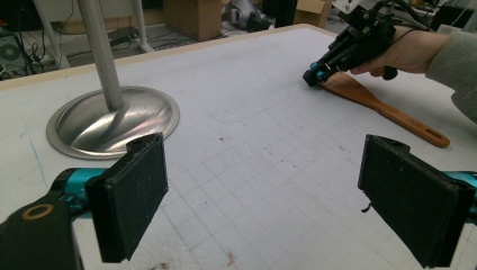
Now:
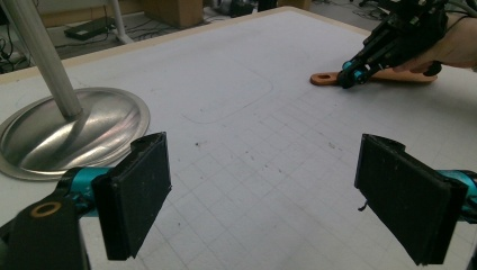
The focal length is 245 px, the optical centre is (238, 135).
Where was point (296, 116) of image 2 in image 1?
[310, 121]
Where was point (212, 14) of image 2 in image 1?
[229, 28]
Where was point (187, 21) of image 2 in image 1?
[205, 34]
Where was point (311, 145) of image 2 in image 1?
[323, 146]
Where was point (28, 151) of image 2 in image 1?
[79, 133]
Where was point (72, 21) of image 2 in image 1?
hidden
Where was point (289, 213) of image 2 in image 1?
[302, 201]
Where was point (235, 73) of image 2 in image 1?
[255, 81]
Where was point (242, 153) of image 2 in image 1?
[261, 149]
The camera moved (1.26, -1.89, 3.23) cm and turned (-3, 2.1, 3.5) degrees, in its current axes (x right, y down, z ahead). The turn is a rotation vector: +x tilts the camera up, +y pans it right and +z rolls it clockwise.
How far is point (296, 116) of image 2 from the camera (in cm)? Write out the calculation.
Match in image 1: (310, 121)
Lens distortion: small
Corrected for the turn = (310, 121) rotated by (3, -2.1, -3.5) degrees = (299, 104)
Disparity in y = 104 - 116 = -12 px
Pixels from centre = 104 - 135 = -31 px
Depth = (focal length * move down - pixels from centre * move ahead) / disparity = (245 * (-1.89) - (-31) * 3.23) / (-12) = (-463.05 - (-100.13)) / (-12) = -362.92 / (-12) = 30.2 cm
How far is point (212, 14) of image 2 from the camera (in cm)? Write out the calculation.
Match in image 1: (229, 28)
Lens distortion: small
Corrected for the turn = (229, 28) rotated by (3, -2.1, -3.5) degrees = (213, 13)
Disparity in x = 213 - 212 = 1 px, too small to triangulate
Depth: about 234.1 cm
